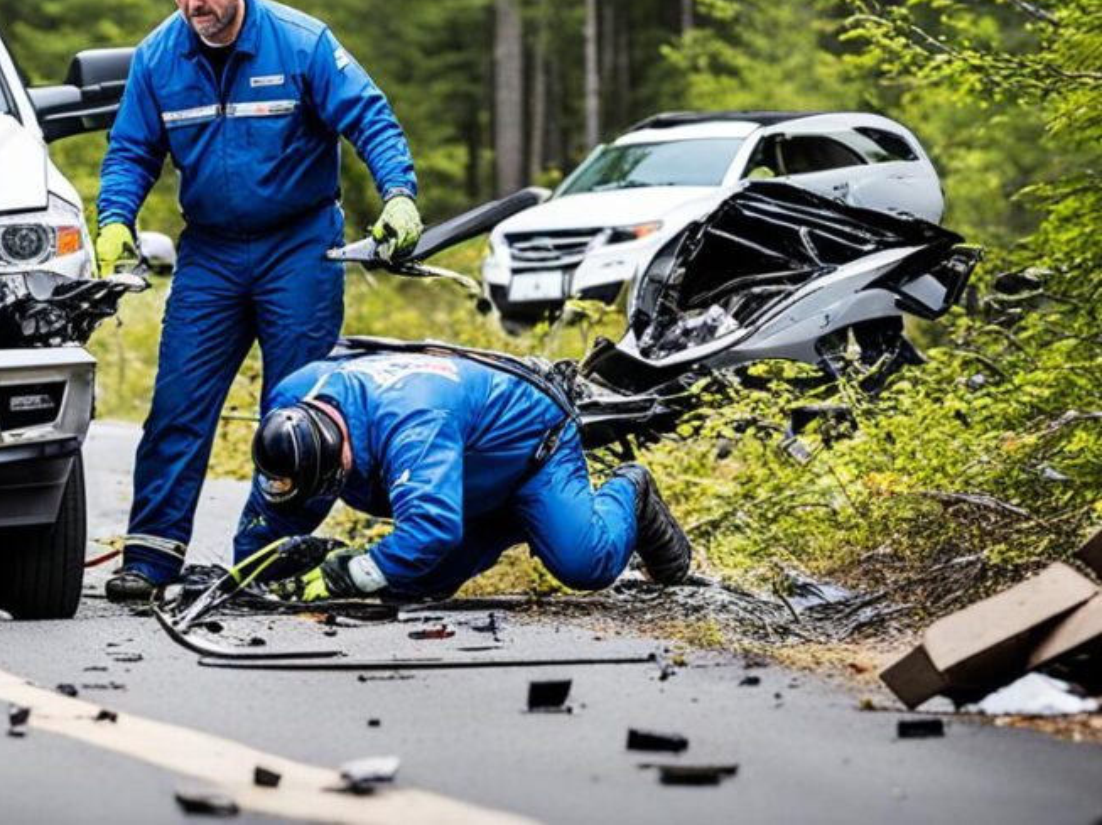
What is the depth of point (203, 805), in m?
9.141
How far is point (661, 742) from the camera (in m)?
10.234
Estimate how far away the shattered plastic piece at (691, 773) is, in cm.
958.6
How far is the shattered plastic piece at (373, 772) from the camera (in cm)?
959.4
